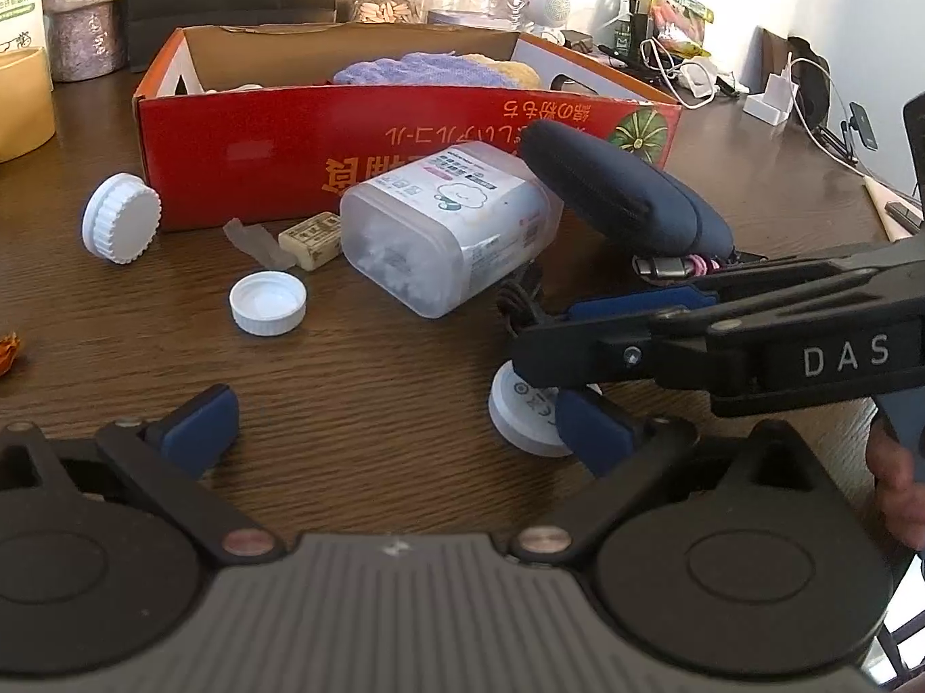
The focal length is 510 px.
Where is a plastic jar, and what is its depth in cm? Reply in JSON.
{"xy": [441, 226], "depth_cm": 18.4}
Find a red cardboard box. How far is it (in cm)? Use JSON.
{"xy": [279, 150], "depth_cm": 22.9}
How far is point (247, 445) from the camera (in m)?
0.15
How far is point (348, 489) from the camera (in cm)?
13.9
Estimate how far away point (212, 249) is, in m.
0.23
